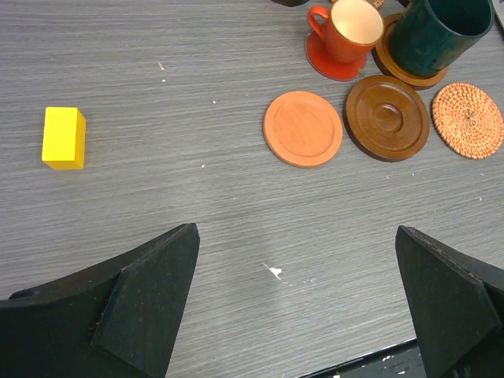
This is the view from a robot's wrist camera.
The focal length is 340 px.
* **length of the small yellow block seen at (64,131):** 0.054 m
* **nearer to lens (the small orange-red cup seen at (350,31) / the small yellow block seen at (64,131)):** the small yellow block
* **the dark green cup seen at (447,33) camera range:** 0.353 m
